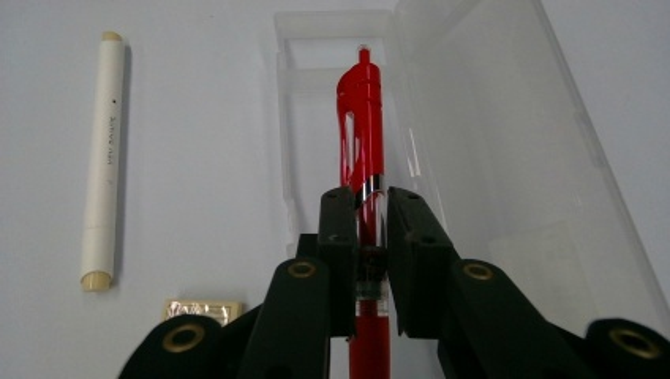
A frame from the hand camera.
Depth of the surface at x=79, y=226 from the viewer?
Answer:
approx. 0.171 meters
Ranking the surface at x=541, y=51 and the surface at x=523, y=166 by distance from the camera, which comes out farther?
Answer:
the surface at x=541, y=51
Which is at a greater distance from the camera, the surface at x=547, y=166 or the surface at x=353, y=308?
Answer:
the surface at x=547, y=166
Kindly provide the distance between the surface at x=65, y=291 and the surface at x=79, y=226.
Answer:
approx. 0.031 meters
